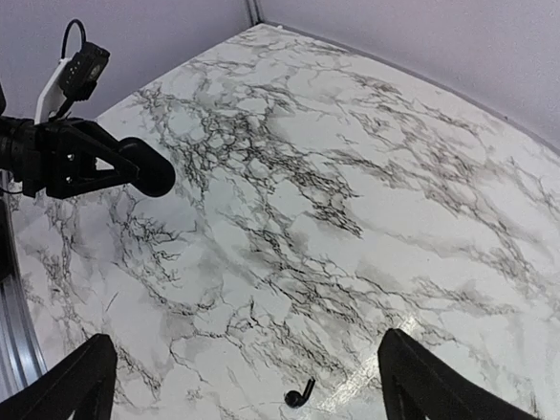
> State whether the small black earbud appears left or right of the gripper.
Right.
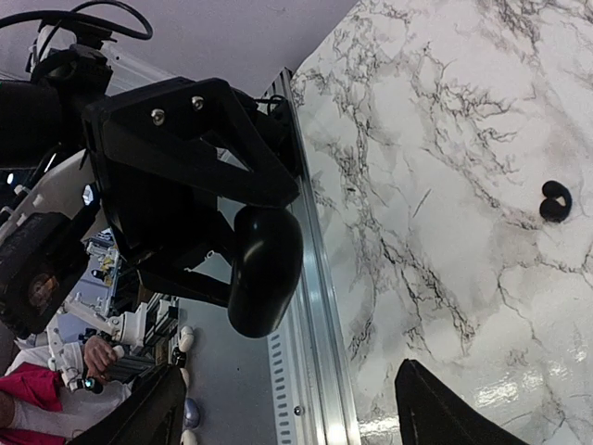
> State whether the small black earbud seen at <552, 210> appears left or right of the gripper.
Right.
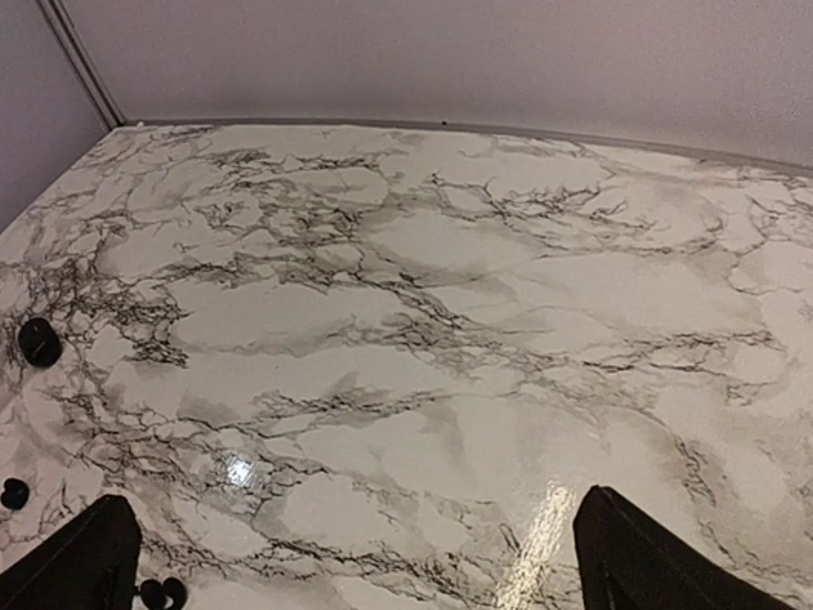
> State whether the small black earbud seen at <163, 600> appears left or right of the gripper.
Left.
